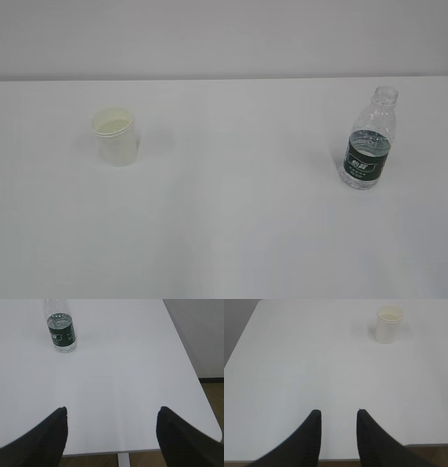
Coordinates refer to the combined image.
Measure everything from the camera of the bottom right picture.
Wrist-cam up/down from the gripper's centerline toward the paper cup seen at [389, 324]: up
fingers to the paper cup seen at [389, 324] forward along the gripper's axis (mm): 364
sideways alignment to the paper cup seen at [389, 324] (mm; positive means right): 132
